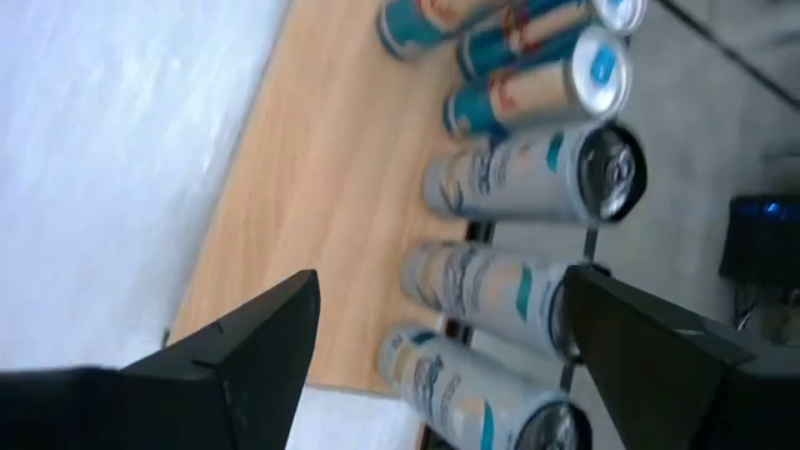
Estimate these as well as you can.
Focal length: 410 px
left or right of the gripper, the silver-topped can at (x=559, y=89)? The side of the gripper that the silver-topped can at (x=559, y=89) is on is the right.
Figure out if the end effector must move up or down in its own image frame to point at the silver-topped can at (x=559, y=89). To face the silver-topped can at (x=559, y=89) head-on, the arm should shift in its camera frame up.
Need to align with the silver can at (x=563, y=175): what's my horizontal and vertical correction (millimetres)? The alignment correction needed for the silver can at (x=563, y=175) in the gripper frame is 75 mm right and 6 mm up.
